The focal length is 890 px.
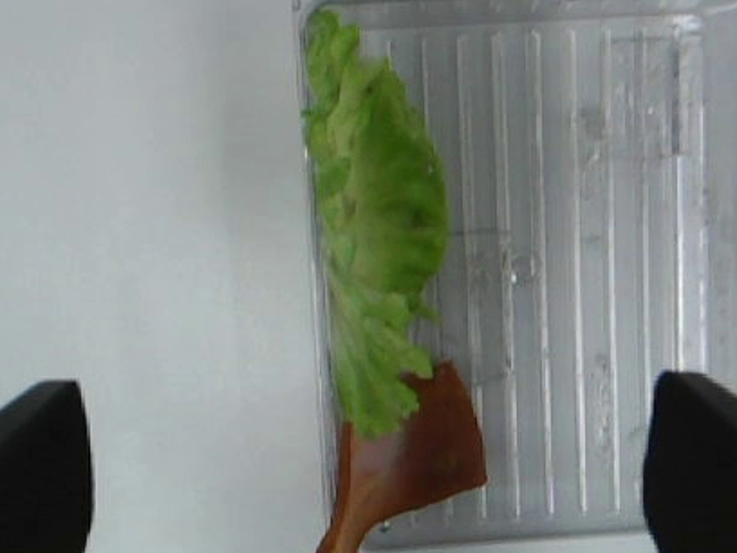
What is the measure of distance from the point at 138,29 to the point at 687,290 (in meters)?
0.191

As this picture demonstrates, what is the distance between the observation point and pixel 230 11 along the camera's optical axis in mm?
267

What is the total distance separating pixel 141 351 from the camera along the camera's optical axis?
0.938 feet

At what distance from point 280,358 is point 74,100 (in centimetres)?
10.3

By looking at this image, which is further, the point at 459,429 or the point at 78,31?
the point at 459,429

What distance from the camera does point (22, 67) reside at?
0.267 meters

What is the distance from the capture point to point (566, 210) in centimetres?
28.4

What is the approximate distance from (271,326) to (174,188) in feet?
0.175

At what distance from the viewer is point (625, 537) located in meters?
0.306

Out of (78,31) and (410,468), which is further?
(410,468)

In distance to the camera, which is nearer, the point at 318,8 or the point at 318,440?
the point at 318,8

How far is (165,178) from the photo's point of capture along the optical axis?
0.276m

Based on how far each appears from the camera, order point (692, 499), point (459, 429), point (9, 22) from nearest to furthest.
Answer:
point (692, 499)
point (9, 22)
point (459, 429)

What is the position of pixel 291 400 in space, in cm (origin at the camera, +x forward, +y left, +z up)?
(29.1, 2.5, -4.0)

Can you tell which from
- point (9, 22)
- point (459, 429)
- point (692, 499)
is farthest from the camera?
point (459, 429)

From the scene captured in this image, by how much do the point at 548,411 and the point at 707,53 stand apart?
12.5 centimetres

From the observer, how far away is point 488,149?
279mm

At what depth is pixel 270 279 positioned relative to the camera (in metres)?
0.283

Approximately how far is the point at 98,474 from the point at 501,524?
13.2 cm

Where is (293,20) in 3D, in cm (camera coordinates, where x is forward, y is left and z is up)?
(26.9, 2.3, 7.8)

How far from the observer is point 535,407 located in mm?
296

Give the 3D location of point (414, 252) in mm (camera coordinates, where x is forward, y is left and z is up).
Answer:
(276, -14, 8)

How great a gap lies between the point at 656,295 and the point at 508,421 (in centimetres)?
6.3
